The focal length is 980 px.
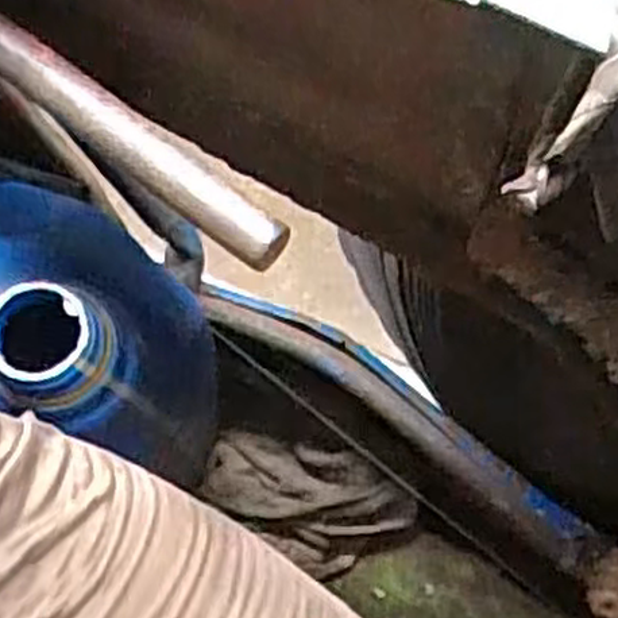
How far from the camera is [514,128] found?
0.914 ft

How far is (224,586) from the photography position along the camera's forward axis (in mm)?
293

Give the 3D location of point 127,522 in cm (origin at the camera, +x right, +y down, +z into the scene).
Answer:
(-5.2, 6.2, 28.4)

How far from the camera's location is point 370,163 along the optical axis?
33.2 centimetres

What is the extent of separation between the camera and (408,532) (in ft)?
2.125

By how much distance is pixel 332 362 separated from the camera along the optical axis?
53.1 cm

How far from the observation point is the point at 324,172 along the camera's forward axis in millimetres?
349

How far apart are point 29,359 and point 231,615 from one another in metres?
0.124

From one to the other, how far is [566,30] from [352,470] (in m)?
0.447

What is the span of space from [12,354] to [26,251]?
0.050m

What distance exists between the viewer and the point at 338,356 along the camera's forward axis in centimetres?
53.2

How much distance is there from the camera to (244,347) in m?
0.542

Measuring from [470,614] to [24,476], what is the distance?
44.8 centimetres

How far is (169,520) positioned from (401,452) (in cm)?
27.0

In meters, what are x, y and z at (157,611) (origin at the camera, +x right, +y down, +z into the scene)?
(-0.044, 0.087, 0.281)

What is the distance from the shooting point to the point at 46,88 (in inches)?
11.11

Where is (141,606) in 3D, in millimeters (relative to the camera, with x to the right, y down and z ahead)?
(-48, 85, 280)
